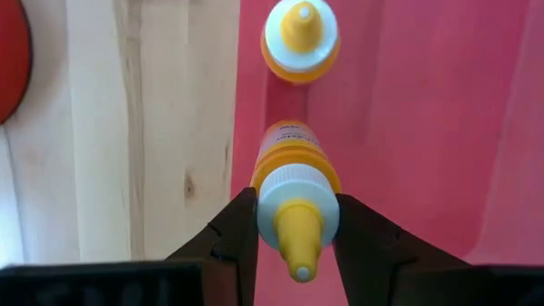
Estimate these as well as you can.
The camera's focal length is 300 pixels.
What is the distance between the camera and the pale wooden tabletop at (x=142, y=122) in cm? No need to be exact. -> 22
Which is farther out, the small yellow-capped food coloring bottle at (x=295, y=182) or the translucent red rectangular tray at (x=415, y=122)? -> translucent red rectangular tray
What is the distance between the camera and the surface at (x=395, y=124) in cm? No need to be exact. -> 20
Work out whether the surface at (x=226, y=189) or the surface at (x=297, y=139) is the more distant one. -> surface at (x=226, y=189)
